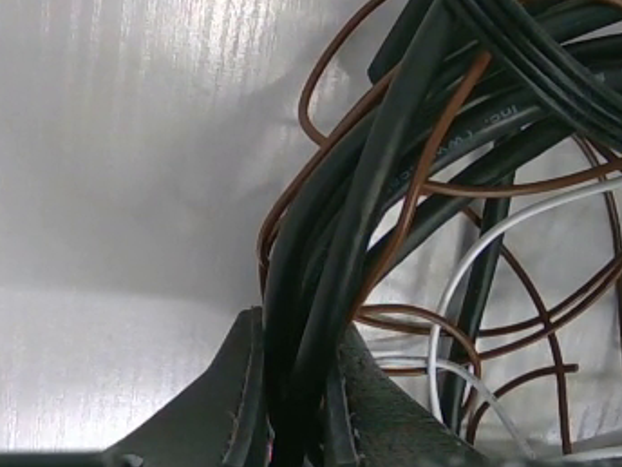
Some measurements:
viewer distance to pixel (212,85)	0.136 meters.
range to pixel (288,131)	0.142 meters.
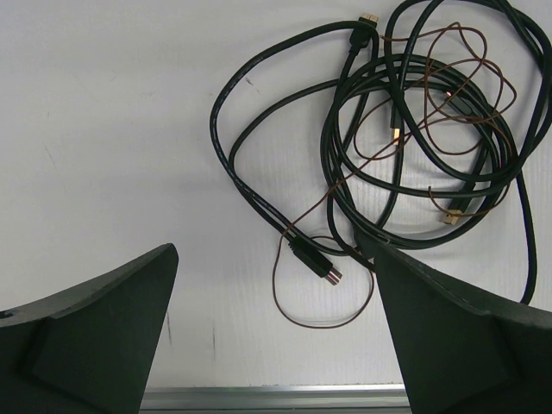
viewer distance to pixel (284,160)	0.285 meters.
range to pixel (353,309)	0.300 meters.
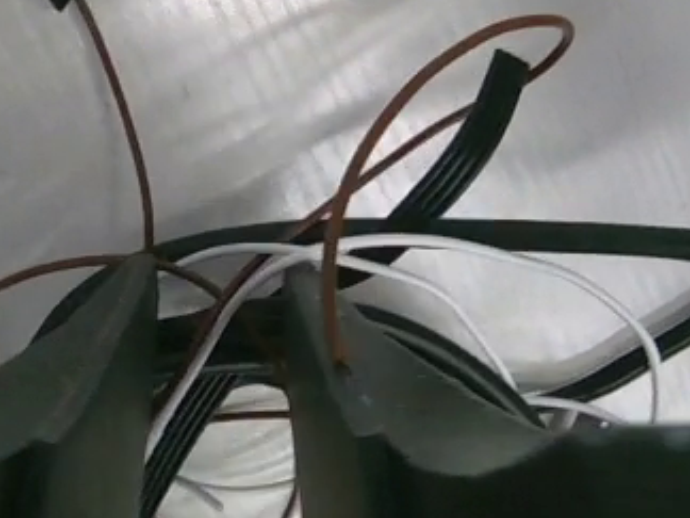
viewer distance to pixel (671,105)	0.189 meters.
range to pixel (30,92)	0.148 meters.
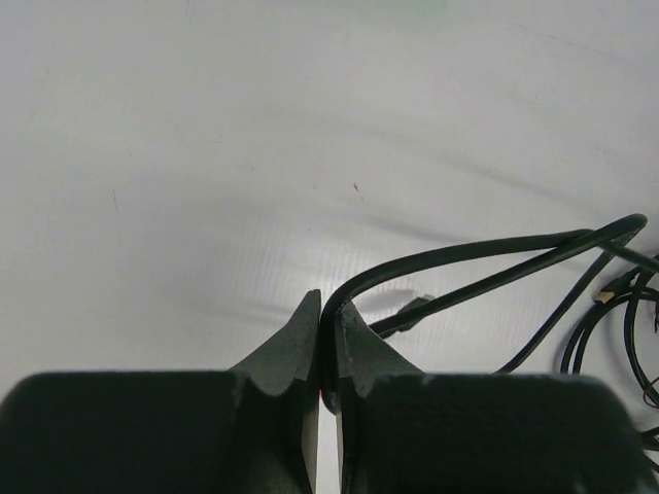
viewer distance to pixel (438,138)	0.336 meters.
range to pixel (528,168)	0.344 meters.
